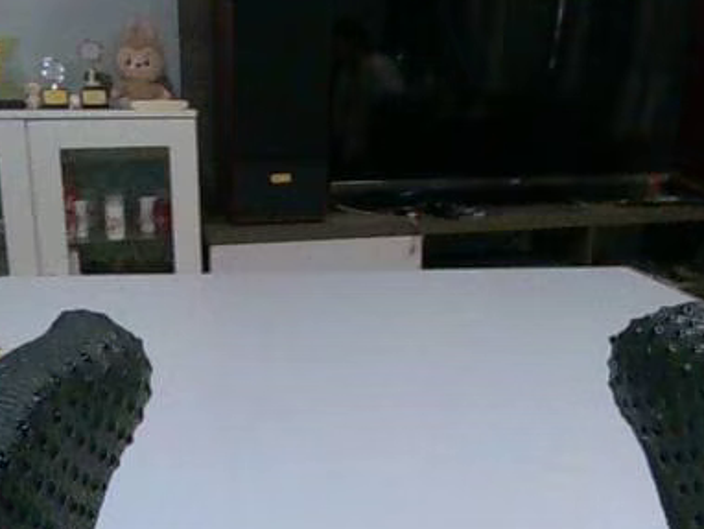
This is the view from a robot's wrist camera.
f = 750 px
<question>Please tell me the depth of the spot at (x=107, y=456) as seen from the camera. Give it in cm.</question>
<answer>8.9</answer>
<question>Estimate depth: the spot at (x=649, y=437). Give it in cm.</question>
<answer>9.7</answer>
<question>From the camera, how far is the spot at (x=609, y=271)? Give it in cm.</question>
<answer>83.5</answer>
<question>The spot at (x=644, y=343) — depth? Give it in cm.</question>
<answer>9.7</answer>
